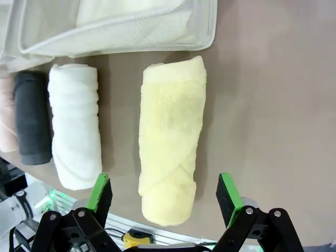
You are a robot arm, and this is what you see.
The estimated width of the pale yellow towel at pixel (170,132) is 7 cm.
The pale yellow towel at pixel (170,132) lies at roughly 22 cm from the camera.
